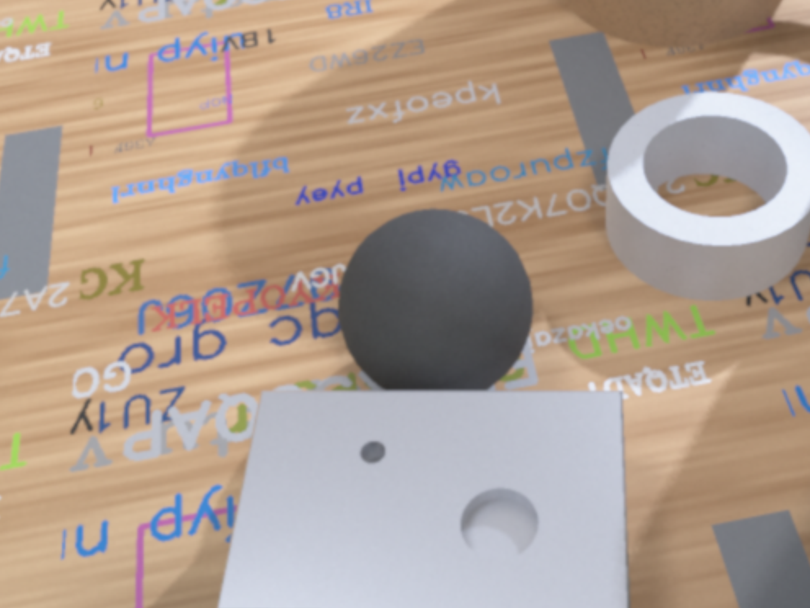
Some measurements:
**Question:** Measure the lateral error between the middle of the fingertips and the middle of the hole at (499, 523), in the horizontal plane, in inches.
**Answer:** 1.6 in

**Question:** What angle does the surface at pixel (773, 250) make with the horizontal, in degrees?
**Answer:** 90°

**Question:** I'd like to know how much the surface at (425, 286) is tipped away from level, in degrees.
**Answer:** 25°

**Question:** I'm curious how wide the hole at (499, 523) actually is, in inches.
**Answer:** 0.5 in

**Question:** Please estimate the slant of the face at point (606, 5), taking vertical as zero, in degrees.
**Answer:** 9°

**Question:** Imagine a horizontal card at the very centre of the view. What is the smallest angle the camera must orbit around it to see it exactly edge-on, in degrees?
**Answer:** 51°

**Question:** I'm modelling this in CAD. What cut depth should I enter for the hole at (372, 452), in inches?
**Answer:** 0.2 in

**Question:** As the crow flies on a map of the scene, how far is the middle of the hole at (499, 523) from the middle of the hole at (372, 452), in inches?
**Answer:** 1.1 in

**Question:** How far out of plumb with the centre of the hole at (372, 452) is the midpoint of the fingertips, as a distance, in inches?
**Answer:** 2.4 in

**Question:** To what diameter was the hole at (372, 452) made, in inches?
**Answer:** 0.2 in

